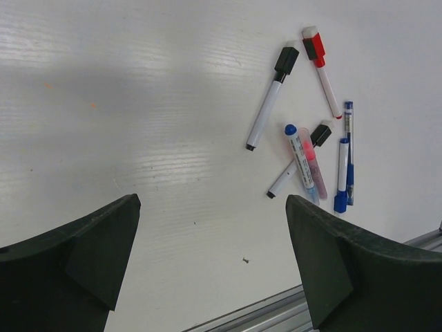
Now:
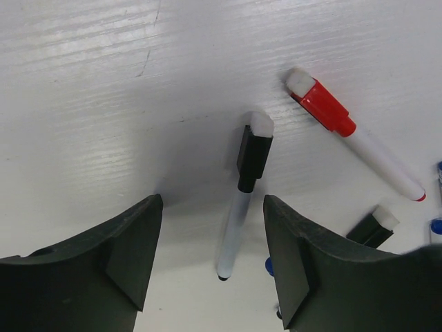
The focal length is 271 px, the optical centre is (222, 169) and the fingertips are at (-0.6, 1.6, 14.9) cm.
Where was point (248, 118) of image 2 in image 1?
[285, 43]
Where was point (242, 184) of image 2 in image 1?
[279, 75]
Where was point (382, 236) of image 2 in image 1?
[328, 133]
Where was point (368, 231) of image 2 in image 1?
[320, 132]
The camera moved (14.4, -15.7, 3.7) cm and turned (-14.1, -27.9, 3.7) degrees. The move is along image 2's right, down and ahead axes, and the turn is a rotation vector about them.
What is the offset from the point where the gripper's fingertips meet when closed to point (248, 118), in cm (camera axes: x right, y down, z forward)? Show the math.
Match in image 1: (285, 43)
Lens distortion: small
With the camera's turn undone = (285, 43) rotated by (14.1, 27.9, -3.7) degrees = (476, -126)
Disparity in y = -126 − 118 = -244 px
Pixels from centre = -126 − 169 = -295 px
Depth = (focal length × move down − pixels from centre × move ahead) / disparity = (271 × (-15.7) − (-295) × 3.7) / (-244) = (-4254.7 − (-1091.5)) / (-244) = -3163.2 / (-244) = 13.0 cm
Right of the camera = (x − centre x) × depth / focal length = (248 − 222) × 13.0 / 271 = 1.2 cm
Down from the camera = (y − centre y) × depth / focal length = (118 − 169) × 13.0 / 271 = -2.4 cm
Offset = (right, down, depth) − fingertips = (1.2, -2.4, 13.0) − (-0.6, 1.6, 14.9) = (1.8, -4.0, -1.9) cm
Is that point where the fingertips would close? no
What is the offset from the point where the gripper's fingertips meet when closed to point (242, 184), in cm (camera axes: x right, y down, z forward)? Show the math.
Match in image 1: (279, 75)
Lens distortion: small
With the camera's turn undone = (279, 75) rotated by (14.1, 27.9, -3.7) degrees = (461, -64)
Disparity in y = -64 − 184 = -248 px
Pixels from centre = -64 − 169 = -233 px
Depth = (focal length × move down − pixels from centre × move ahead) / disparity = (271 × (-15.7) − (-233) × 3.7) / (-248) = (-4254.7 − (-862.1)) / (-248) = -3392.6 / (-248) = 13.7 cm
Right of the camera = (x − centre x) × depth / focal length = (242 − 222) × 13.7 / 271 = 1.0 cm
Down from the camera = (y − centre y) × depth / focal length = (184 − 169) × 13.7 / 271 = 0.8 cm
Offset = (right, down, depth) − fingertips = (1.0, 0.8, 13.7) − (-0.6, 1.6, 14.9) = (1.6, -0.8, -1.2) cm
Is that point where the fingertips would close? maybe
